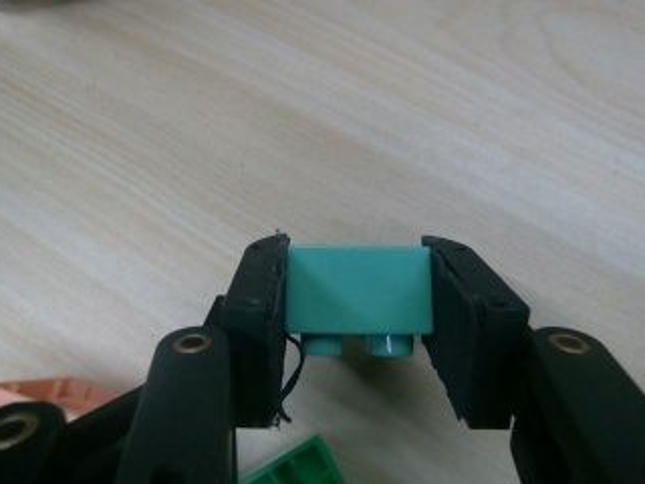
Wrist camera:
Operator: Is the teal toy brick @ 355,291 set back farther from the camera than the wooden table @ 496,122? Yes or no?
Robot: No.
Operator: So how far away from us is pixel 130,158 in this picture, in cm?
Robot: 14.8 centimetres.
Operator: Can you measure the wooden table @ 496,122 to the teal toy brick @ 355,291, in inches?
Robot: 3.4 inches.
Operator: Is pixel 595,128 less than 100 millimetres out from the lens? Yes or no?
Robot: No.
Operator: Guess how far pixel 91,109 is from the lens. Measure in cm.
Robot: 15.5 centimetres.
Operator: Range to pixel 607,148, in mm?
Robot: 135 millimetres.
